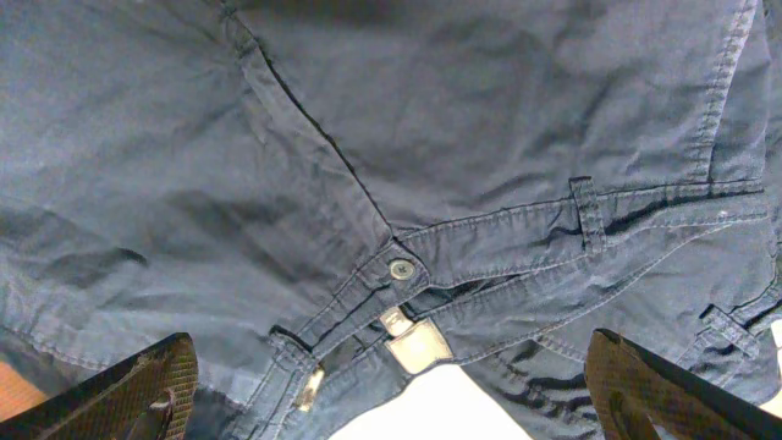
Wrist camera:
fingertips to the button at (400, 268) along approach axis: 15.2 cm.
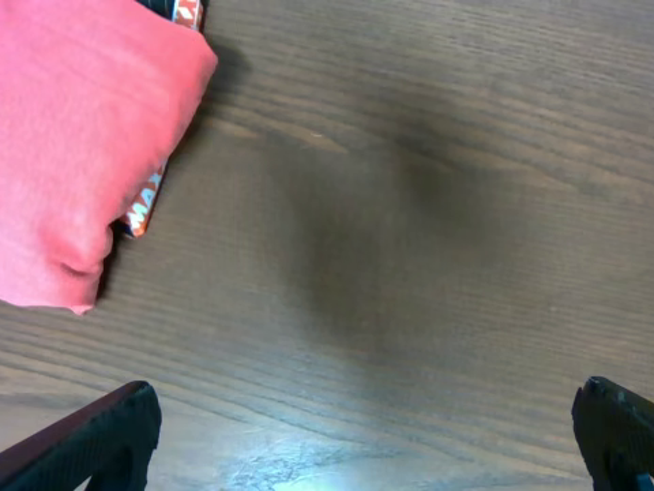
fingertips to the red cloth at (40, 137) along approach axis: 15.2 cm.
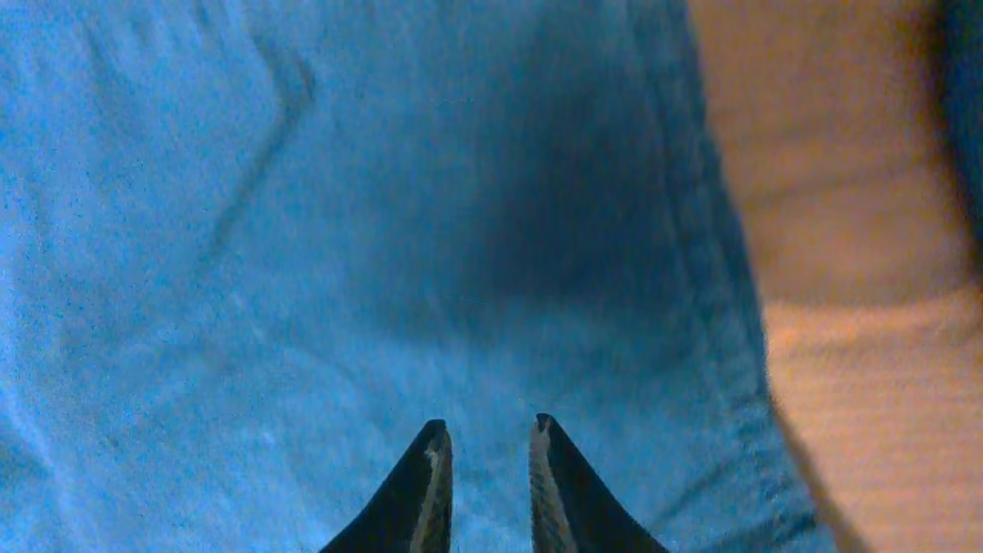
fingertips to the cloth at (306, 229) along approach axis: 9.0 cm.
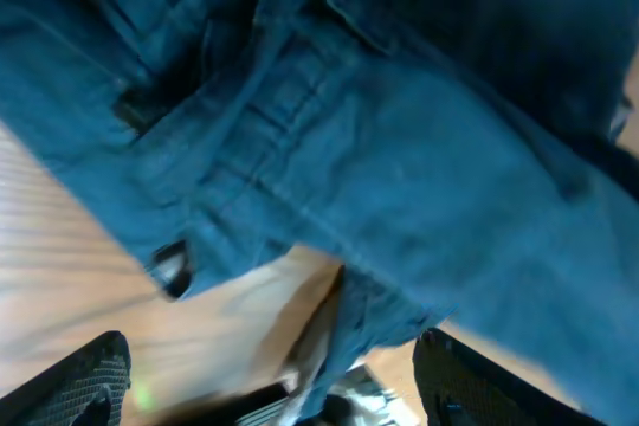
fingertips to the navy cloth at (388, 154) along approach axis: 6.1 cm.
